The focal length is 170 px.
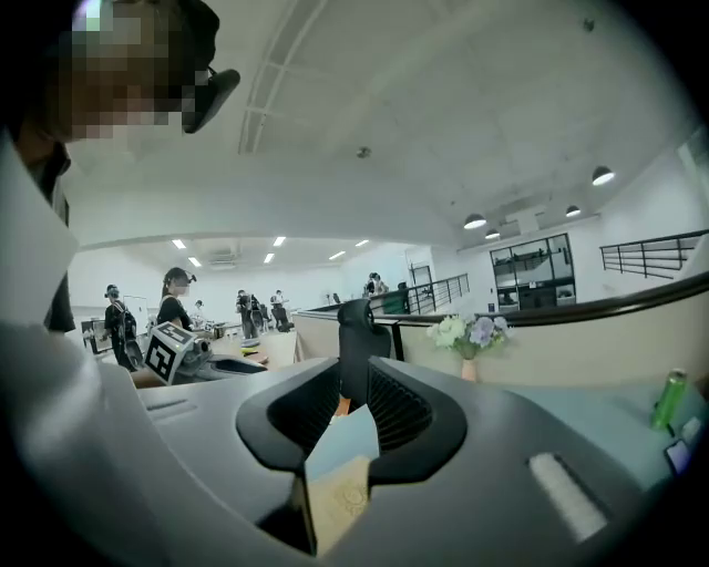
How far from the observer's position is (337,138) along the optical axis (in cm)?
217.3

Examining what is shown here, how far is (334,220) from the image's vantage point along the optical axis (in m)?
2.702

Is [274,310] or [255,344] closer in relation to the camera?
[255,344]

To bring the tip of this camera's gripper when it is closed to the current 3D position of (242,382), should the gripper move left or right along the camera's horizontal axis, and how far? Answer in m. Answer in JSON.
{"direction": "left", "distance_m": 0.047}

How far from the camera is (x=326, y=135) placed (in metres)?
2.079

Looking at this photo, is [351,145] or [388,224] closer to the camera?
[351,145]

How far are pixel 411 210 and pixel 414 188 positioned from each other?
0.545 m

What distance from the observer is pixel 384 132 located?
84.84 inches

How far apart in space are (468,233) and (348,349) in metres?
6.460

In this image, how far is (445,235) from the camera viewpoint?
4889mm

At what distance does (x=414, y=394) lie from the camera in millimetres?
64

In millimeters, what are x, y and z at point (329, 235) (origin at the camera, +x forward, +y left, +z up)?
(2663, 445, 648)

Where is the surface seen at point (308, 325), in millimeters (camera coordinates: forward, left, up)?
(1772, 538, -560)

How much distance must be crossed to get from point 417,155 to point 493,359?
3452 millimetres

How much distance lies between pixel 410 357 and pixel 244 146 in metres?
3.004

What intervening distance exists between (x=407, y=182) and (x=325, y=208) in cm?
210.4

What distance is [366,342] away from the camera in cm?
85.3

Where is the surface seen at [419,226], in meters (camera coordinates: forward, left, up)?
(4.008, -1.593, 1.234)

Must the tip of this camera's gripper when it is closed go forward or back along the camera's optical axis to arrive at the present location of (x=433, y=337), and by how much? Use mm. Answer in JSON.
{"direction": "forward", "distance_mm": 491}

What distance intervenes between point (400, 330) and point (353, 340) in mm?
293

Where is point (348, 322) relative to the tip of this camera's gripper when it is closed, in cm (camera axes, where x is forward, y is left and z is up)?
(88.7, 4.4, -24.1)

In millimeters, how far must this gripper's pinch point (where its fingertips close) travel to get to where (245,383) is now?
64

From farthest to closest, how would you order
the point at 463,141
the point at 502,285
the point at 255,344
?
the point at 502,285, the point at 463,141, the point at 255,344

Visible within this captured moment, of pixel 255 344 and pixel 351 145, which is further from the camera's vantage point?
pixel 351 145

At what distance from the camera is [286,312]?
14.176 feet

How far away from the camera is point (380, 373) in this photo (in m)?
0.087

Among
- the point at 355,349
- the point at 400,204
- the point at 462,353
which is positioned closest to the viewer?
the point at 462,353
